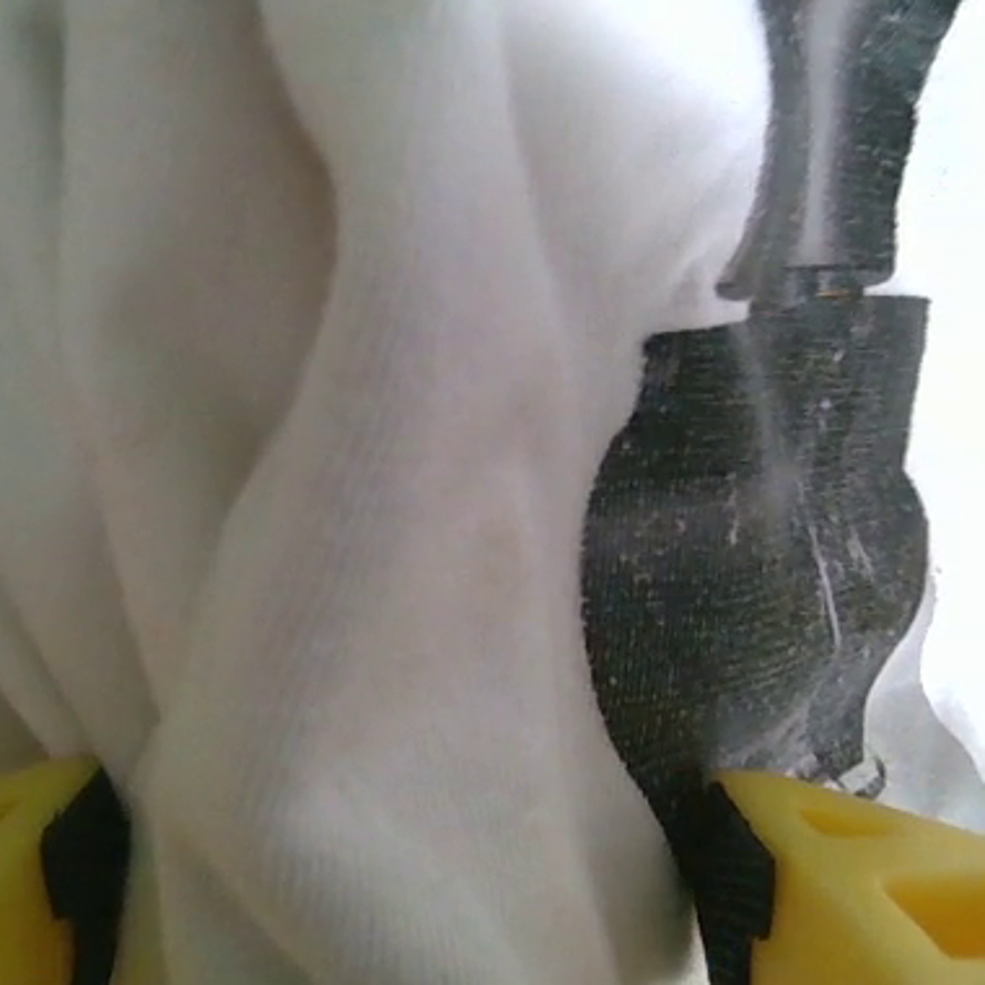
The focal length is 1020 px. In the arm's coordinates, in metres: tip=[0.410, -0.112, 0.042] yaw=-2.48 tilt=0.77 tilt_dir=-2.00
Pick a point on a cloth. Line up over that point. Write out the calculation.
Cloth: pixel (371, 112)
Spot straight below the gripper: (411, 816)
Error right in the image ≈ -0.010 m
Error up in the image ≈ 0.061 m
Image right, in the arm's axes = (cos(yaw), sin(yaw)) = (cos(-2.48), sin(-2.48)) = (-0.789, -0.614)
Image up, in the arm's axes = (-sin(yaw), cos(yaw)) = (0.614, -0.789)
Move = error right · image right + error up · image up = -0.010 · (-0.789, -0.614) + 0.061 · (0.614, -0.789) = (0.045, -0.042) m
Goal = tip + move = (0.410, -0.112) + (0.045, -0.042) = (0.455, -0.154) m
Distance to move = √(0.045² + (-0.042)²) = 0.062 m
Lined up to begin with (within 0.02 m)? 0.062 ≥ 0.02, so no
